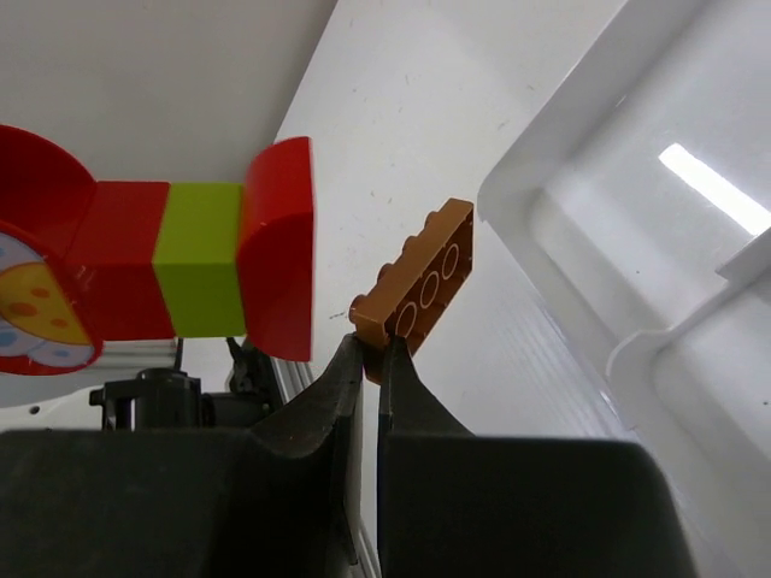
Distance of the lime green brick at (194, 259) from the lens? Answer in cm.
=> 11.4 cm
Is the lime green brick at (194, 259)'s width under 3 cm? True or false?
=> true
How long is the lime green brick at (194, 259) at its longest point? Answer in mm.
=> 43 mm
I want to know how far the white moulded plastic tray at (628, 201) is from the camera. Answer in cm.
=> 22.3 cm
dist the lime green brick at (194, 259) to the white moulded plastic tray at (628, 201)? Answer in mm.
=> 196 mm
